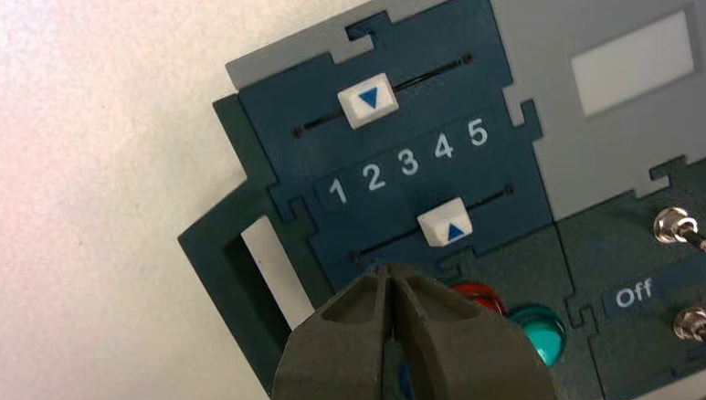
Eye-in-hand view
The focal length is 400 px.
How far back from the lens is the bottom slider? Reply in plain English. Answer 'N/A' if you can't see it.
The camera is 0.151 meters from the bottom slider.
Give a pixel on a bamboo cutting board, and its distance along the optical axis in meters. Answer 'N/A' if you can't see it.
N/A
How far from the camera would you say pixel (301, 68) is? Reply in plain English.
About 0.147 meters.
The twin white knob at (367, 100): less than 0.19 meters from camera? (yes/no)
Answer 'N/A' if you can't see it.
yes
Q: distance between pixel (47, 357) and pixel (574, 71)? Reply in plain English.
Around 0.345 meters.
